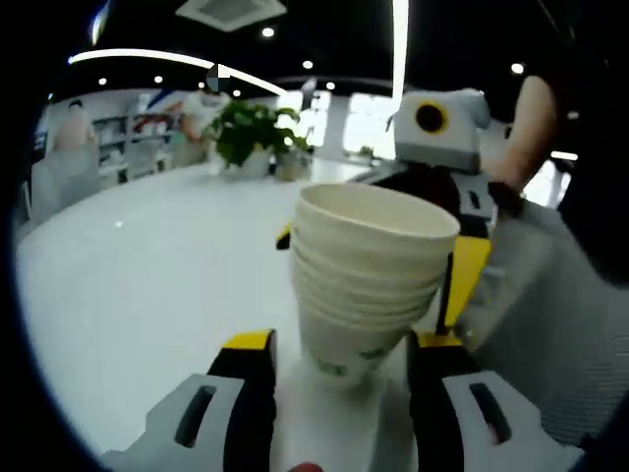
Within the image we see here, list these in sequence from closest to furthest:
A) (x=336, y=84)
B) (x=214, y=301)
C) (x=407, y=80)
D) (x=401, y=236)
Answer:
1. (x=401, y=236)
2. (x=214, y=301)
3. (x=407, y=80)
4. (x=336, y=84)

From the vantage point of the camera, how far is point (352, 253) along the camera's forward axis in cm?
6.1

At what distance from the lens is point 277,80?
386.1 cm

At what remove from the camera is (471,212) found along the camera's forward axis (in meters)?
0.119

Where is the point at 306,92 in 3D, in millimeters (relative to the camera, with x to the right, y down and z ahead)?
(-304, -1554, 1775)

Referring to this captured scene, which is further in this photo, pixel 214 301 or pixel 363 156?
pixel 363 156

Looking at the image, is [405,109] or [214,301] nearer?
[405,109]

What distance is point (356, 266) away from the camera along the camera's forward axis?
6.2 cm

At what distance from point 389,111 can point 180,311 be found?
5469 mm

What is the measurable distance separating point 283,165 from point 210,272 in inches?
22.72

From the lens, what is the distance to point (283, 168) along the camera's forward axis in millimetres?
697

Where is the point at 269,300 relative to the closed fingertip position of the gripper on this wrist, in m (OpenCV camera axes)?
(-0.060, 0.006, 0.065)

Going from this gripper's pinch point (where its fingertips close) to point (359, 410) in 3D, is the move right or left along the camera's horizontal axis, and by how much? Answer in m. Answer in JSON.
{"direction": "right", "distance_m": 0.018}

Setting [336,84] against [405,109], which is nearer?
[405,109]

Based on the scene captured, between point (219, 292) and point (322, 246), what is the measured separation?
17.2cm

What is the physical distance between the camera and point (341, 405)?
0.106 m

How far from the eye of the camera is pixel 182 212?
349 mm

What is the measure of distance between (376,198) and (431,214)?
0.032m

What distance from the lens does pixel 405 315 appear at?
0.071 metres

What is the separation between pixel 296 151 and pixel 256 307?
636 mm

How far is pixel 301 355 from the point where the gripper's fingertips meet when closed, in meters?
0.045

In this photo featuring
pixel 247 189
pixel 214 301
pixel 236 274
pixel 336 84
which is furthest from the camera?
pixel 336 84

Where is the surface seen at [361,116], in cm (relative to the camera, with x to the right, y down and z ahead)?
(63.9, -307.4, 447.4)

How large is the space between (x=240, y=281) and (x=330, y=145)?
525.7 cm

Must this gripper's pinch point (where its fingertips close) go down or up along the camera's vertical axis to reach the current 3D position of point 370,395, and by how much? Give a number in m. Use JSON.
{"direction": "down", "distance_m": 0.056}

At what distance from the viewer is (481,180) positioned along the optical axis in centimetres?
13.4

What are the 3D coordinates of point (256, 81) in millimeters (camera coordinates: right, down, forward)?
(-1848, -3738, 3554)
